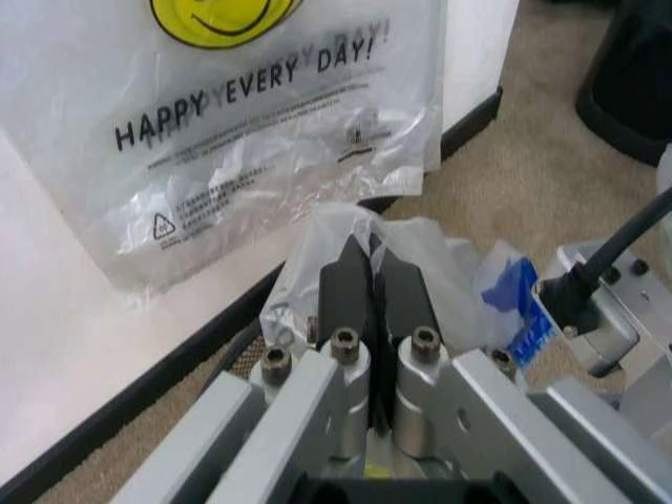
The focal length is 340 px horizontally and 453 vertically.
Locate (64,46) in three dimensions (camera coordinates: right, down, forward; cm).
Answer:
(-16.9, -9.8, 21.4)

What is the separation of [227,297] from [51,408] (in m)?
0.217

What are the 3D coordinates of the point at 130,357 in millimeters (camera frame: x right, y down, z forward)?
(-253, 99, 426)

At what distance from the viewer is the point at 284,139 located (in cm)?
32.0

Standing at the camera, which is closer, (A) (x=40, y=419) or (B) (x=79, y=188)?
(B) (x=79, y=188)

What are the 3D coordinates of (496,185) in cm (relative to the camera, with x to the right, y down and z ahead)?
(30.1, -9.3, 61.9)

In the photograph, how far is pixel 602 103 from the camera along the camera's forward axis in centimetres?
63.5

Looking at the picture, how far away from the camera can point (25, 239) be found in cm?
28.7

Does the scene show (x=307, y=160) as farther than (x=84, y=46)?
Yes

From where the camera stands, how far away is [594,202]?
587 mm

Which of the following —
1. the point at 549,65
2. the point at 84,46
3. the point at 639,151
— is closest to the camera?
the point at 84,46

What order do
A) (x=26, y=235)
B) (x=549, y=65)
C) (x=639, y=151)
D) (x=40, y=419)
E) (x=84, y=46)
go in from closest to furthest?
(x=84, y=46) < (x=26, y=235) < (x=40, y=419) < (x=639, y=151) < (x=549, y=65)

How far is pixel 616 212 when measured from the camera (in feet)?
1.884

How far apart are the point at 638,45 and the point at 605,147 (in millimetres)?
136

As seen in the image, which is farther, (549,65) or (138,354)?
(549,65)

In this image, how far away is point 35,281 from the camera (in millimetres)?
308

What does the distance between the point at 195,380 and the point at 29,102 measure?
0.346m

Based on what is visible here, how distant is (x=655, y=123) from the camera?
570 mm

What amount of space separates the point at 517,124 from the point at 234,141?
24.32 inches

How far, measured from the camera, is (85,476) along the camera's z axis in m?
0.440

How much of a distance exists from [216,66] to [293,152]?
8.9 cm

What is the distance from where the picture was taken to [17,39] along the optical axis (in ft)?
0.657

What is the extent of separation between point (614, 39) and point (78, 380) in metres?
0.913
